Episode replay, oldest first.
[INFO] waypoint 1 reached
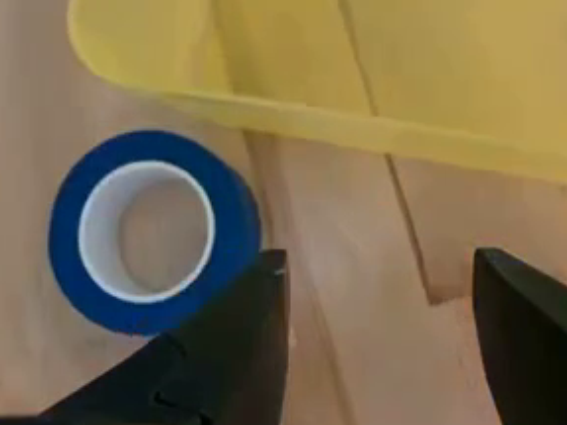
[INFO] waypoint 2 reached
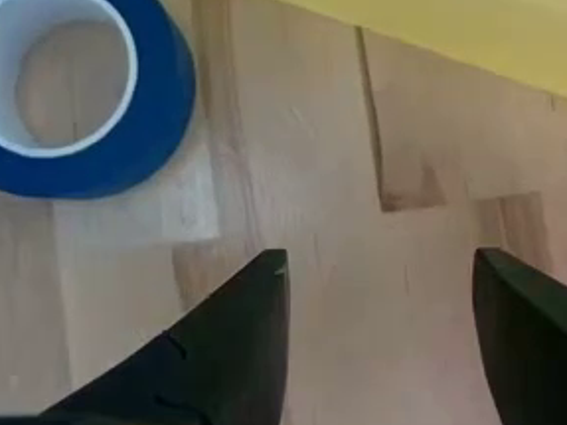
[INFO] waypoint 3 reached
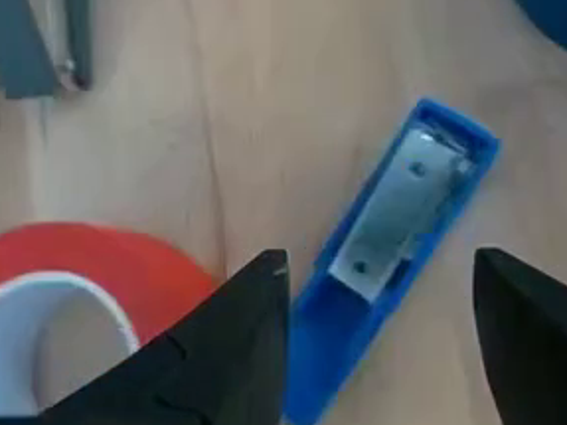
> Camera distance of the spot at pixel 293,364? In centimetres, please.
It's 13.0 centimeters away.
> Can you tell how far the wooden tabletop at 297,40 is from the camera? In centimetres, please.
The depth is 14.1 centimeters.
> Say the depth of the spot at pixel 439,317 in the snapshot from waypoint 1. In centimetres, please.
20.2 centimeters, roughly.
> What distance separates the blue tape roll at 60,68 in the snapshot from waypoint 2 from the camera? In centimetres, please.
It's roughly 17.9 centimeters from the lens.
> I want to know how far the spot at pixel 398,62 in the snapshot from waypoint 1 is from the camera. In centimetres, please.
Roughly 21.2 centimeters.
